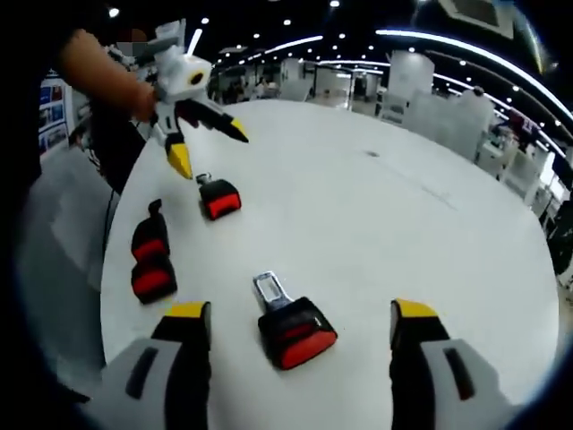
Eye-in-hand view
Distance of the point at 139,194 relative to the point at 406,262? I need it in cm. Best guess: 49.9 centimeters.
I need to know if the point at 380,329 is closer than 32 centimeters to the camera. Yes
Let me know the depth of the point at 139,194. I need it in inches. 12.2 inches from the camera.
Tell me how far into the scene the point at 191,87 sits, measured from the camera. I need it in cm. It's 19.3 centimeters away.
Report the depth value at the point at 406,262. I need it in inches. 7.5 inches from the camera.
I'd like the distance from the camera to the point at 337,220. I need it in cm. It's about 24.8 centimeters away.
